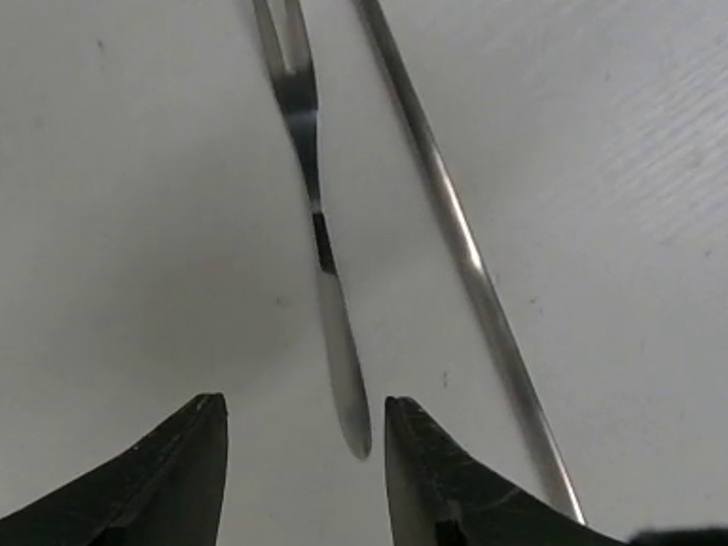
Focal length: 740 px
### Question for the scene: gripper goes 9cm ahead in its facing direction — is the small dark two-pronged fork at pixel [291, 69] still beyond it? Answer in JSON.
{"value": false}

